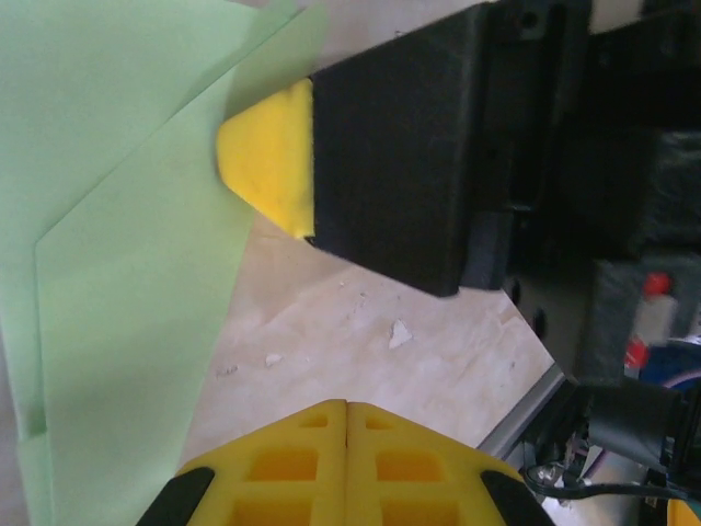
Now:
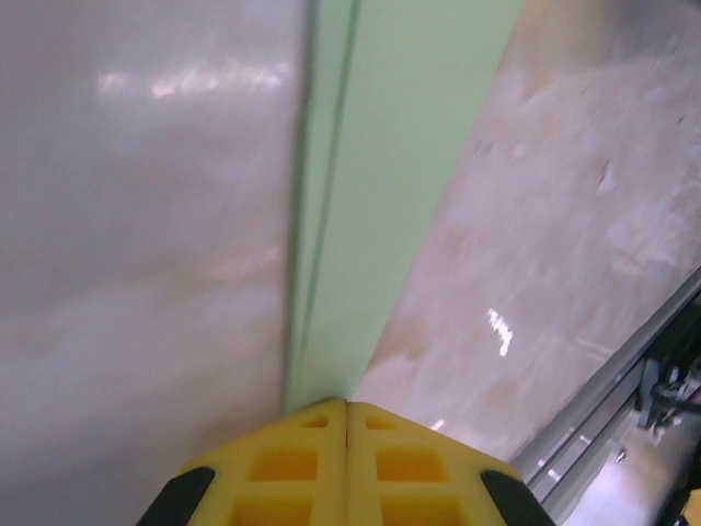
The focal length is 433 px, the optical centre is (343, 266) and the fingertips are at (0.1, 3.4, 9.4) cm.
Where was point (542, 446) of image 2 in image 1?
out of view
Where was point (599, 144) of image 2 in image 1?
[376, 315]
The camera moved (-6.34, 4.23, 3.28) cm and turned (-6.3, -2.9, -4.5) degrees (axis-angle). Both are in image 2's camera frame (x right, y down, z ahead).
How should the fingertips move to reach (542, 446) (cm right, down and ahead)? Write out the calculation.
In image 1: out of view, so can't triangulate
Depth by eye ≈ 18.9 cm
Right of the camera ≈ 8.8 cm
Down from the camera ≈ 8.0 cm
From the fingertips = (right, down, depth) - fingertips = (8.8, 8.0, 18.9) - (0.1, 3.4, 9.4) = (8.7, 4.6, 9.5) cm
Is that point where the fingertips would close? no
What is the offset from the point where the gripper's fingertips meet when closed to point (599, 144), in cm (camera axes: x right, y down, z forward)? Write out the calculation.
In image 1: (376, 315)
Lens distortion: small
Corrected for the turn = (376, 315) rotated by (6.3, 2.9, 4.5) degrees = (396, 271)
Disparity in x = 396 - 599 = -203 px
Pixels from centre = 396 - 343 = 53 px
Depth = (focal length * move right - pixels from centre * move ahead) / disparity = (433 * (-6.34) - 53 * 3.28) / (-203) = (-2745.22 - 173.84) / (-203) = -2919.06 / (-203) = 14.4 cm
Right of the camera ≈ 8.7 cm
Down from the camera ≈ -4.1 cm
From the fingertips = (right, down, depth) - fingertips = (8.7, -4.1, 14.4) - (0.1, 3.4, 9.4) = (8.6, -7.5, 5.0) cm
Is that point where the fingertips would close? no
